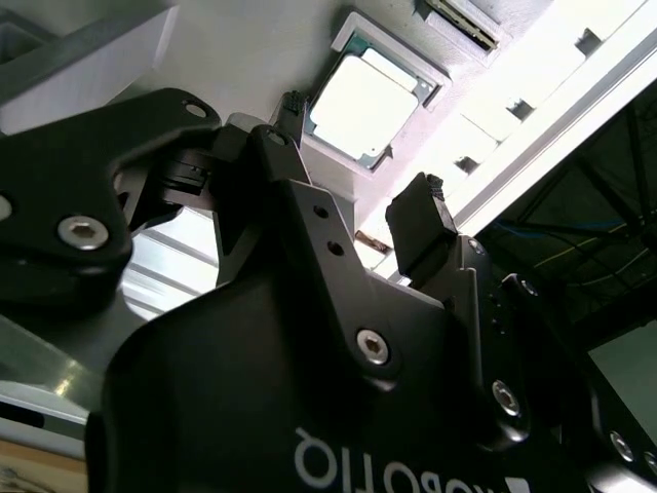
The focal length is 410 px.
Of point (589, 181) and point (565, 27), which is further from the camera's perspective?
point (589, 181)

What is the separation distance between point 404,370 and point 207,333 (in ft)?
0.124

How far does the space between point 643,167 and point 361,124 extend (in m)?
0.943

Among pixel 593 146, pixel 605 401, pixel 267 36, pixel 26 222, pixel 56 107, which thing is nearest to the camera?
pixel 26 222

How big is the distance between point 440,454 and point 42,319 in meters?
0.067

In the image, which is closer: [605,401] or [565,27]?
[605,401]

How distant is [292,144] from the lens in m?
0.119

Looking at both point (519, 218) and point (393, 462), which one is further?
point (519, 218)

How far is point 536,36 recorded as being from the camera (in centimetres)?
19.5

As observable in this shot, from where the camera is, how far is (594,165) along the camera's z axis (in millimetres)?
1098

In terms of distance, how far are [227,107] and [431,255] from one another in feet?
0.459

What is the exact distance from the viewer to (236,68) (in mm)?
200

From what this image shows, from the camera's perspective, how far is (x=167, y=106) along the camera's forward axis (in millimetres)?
100

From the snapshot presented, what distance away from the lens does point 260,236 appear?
0.322ft

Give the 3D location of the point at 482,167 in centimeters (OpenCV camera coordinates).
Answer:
(9.3, -4.6, 24.0)

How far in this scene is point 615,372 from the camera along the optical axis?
1.111 m

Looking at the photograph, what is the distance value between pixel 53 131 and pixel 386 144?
168 mm

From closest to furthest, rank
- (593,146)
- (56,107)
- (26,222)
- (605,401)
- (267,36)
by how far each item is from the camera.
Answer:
(26,222) → (605,401) → (56,107) → (267,36) → (593,146)

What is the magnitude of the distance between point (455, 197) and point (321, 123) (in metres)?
0.100

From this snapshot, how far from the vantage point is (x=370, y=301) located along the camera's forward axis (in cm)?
7.8

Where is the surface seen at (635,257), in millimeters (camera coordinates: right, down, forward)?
(1020, 40, 1324)

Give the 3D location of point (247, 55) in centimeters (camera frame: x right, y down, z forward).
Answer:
(-3.8, -9.2, 19.6)

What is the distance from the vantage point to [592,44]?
196 mm
